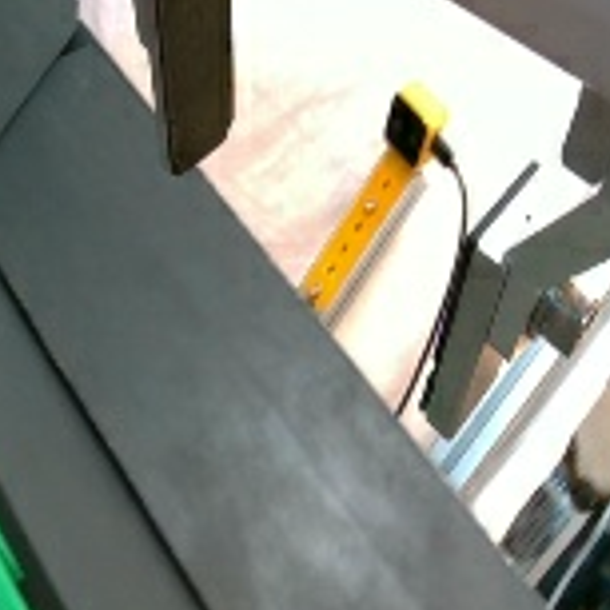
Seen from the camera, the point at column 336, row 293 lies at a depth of 601 millimeters.
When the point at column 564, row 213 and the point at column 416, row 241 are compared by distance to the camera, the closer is the point at column 564, row 213.
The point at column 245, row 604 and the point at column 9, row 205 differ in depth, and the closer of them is the point at column 245, row 604.
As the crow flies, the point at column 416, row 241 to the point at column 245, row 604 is 313 millimeters.
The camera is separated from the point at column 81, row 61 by 658 millimeters.
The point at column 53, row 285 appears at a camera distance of 523 millimeters.
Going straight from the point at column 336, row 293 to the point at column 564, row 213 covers 502 millimeters.
